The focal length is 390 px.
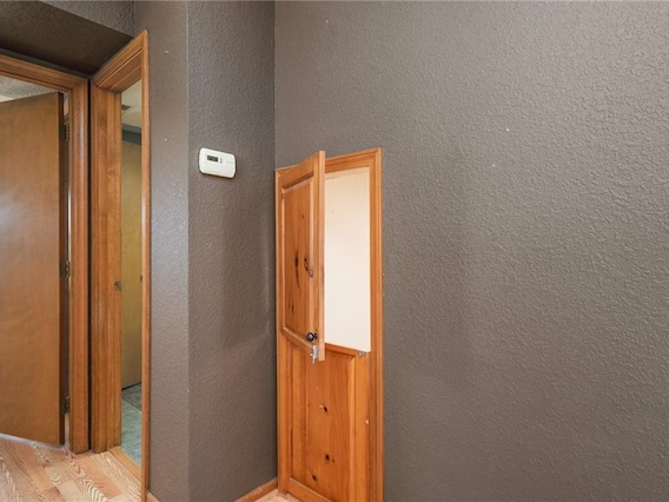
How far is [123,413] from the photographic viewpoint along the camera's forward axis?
10.0ft

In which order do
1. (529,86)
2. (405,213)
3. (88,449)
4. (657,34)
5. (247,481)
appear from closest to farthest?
(657,34) → (529,86) → (405,213) → (247,481) → (88,449)

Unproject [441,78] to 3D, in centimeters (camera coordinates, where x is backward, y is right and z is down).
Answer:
(-150, 42, -68)

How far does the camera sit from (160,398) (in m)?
1.87

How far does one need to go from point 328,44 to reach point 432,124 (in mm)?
734

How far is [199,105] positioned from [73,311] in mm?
1575

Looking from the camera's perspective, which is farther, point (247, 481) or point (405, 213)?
point (247, 481)

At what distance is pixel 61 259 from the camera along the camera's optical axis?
2.46 metres

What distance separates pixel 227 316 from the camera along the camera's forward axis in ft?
6.10

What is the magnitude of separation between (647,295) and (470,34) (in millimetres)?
1071

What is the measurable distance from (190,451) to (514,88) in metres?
1.95

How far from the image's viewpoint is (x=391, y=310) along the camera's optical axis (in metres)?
1.64

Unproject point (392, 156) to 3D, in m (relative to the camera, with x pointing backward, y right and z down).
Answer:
(-1.62, 0.25, -0.40)

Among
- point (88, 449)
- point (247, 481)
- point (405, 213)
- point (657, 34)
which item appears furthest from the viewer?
point (88, 449)

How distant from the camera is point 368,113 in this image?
1710 millimetres

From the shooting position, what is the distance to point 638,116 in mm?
1103

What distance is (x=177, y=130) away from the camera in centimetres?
175

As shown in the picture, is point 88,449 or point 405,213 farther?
point 88,449

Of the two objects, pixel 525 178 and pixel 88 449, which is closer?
pixel 525 178

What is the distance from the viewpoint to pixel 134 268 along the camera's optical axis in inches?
141

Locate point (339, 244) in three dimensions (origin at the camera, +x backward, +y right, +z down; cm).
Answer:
(-283, 4, -5)

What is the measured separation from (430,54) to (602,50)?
0.60 meters

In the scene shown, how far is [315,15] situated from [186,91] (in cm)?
75
